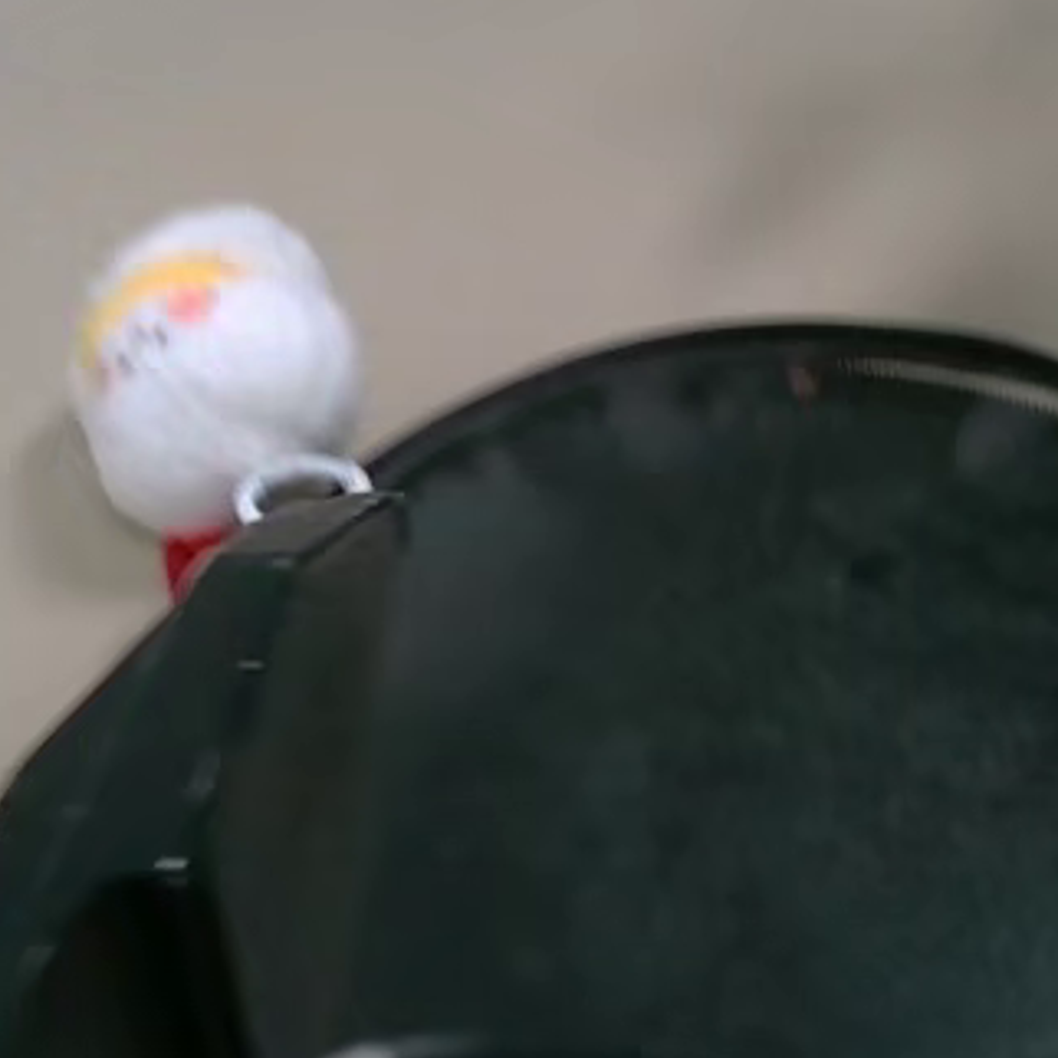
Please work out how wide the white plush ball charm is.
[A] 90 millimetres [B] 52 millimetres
[B] 52 millimetres
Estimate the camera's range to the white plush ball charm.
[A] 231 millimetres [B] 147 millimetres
[A] 231 millimetres
